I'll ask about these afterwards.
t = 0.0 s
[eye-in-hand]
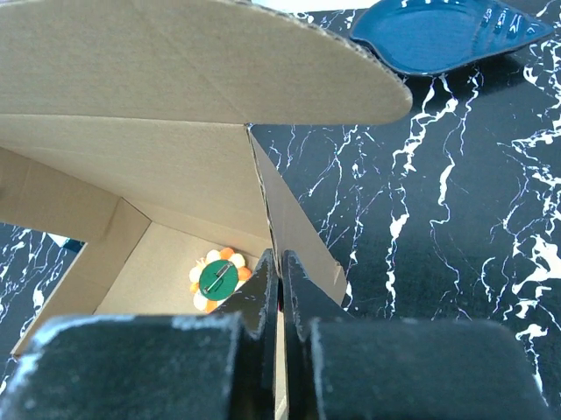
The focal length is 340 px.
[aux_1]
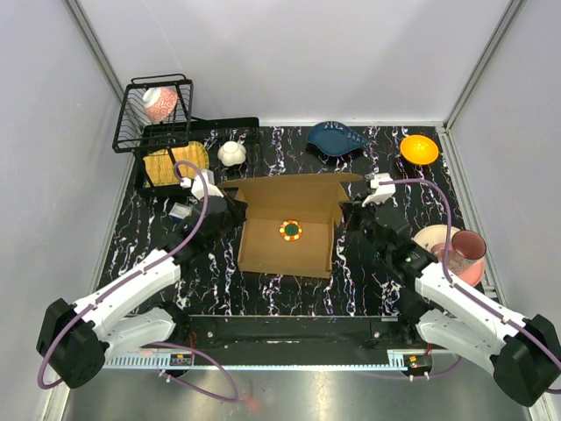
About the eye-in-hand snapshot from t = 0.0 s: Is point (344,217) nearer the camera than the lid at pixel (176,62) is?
No.

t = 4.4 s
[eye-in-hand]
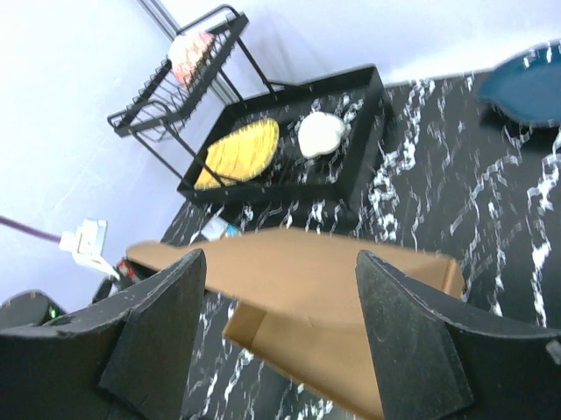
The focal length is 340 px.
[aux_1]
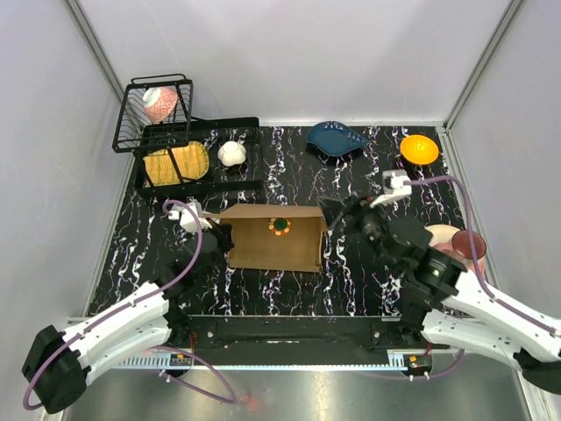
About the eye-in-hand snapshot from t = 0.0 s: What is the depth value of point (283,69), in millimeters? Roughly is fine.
84 millimetres.

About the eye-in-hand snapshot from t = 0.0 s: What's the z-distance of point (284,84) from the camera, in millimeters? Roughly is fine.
91 millimetres.

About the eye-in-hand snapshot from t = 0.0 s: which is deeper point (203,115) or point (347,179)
Point (347,179).

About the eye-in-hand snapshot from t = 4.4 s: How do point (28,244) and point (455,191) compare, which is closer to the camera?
Point (455,191).

